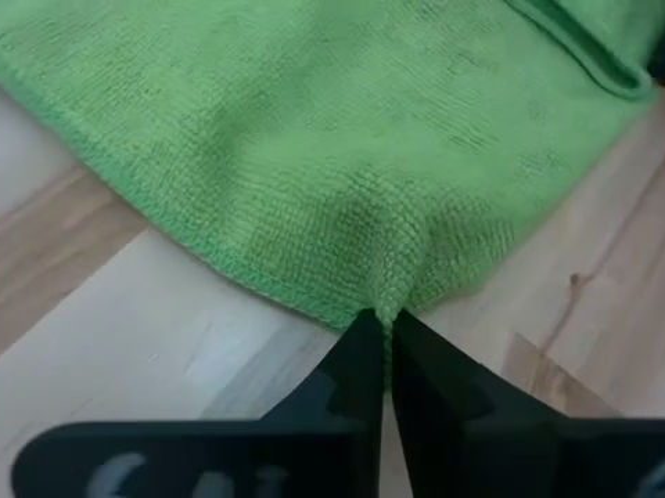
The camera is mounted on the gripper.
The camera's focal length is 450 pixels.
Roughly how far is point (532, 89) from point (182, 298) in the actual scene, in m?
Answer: about 0.117 m
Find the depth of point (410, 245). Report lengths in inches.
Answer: about 4.1 in
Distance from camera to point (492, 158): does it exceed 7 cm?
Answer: yes
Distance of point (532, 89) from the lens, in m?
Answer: about 0.134 m
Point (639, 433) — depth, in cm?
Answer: about 3.4 cm
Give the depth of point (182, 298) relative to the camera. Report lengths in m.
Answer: about 0.109 m
